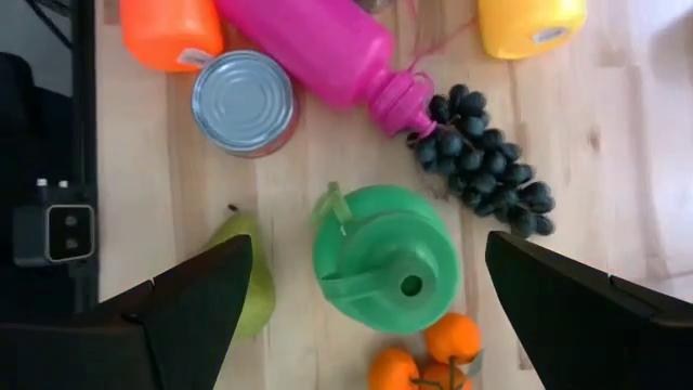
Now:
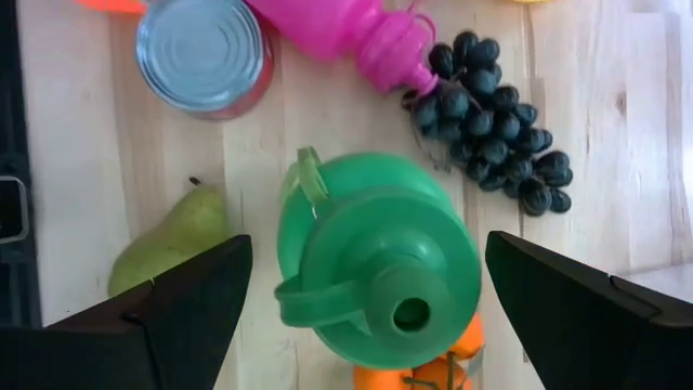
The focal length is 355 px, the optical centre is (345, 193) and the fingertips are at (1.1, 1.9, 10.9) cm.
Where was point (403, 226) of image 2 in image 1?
[407, 237]
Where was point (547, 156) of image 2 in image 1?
[530, 186]
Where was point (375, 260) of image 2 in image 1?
[387, 259]
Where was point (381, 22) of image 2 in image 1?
[390, 80]
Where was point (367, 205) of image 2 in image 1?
[381, 222]
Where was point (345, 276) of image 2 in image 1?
[367, 269]
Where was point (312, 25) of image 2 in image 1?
[333, 82]
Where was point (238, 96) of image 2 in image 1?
[271, 139]
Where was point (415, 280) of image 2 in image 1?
[413, 263]
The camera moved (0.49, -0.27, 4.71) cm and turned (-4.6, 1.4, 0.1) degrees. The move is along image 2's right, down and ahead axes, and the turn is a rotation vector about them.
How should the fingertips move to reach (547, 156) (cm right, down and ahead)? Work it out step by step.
Same point in image 1: (530, 186)
Lens distortion: small
With the camera's turn undone = (530, 186) rotated by (4.6, -1.4, -0.1) degrees = (520, 157)
Disparity in x = 520 − 547 = -27 px
Pixels from centre = 520 − 345 = 175 px
Depth = (focal length × move right − pixels from centre × move ahead) ÷ disparity = (355 × 0.49 − 175 × 4.71) ÷ (-27) = (173.95 − 824.25) ÷ (-27) = -650.3 ÷ (-27) = 24.1 cm
Right of the camera ≈ 13.9 cm
Down from the camera ≈ -2.5 cm
From the fingertips = (right, down, depth) − fingertips = (13.9, -2.5, 24.1) − (1.1, 1.9, 10.9) = (12.8, -4.4, 13.2) cm
Between the fingers? no
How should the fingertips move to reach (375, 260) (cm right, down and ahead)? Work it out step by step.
Same point in image 1: (387, 259)
Lens distortion: small
With the camera's turn undone = (387, 259) rotated by (4.6, -1.4, -0.1) degrees = (378, 230)
Disparity in y = 230 − 260 = -30 px
Pixels from centre = 230 − 193 = 37 px
Depth = (focal length × move down − pixels from centre × move ahead) ÷ disparity = (355 × (-0.27) − 37 × 4.71) ÷ (-30) = (-95.85 − 174.27) ÷ (-30) = -270.12 ÷ (-30) = 9.0 cm
Right of the camera = (x − centre x) × depth ÷ focal length = (375 − 345) × 9.0 ÷ 355 = 0.8 cm
Down from the camera = (y − centre y) × depth ÷ focal length = (260 − 193) × 9.0 ÷ 355 = 1.7 cm
From the fingertips = (right, down, depth) − fingertips = (0.8, 1.7, 9.0) − (1.1, 1.9, 10.9) = (-0.3, -0.2, -1.9) cm
Between the fingers? yes
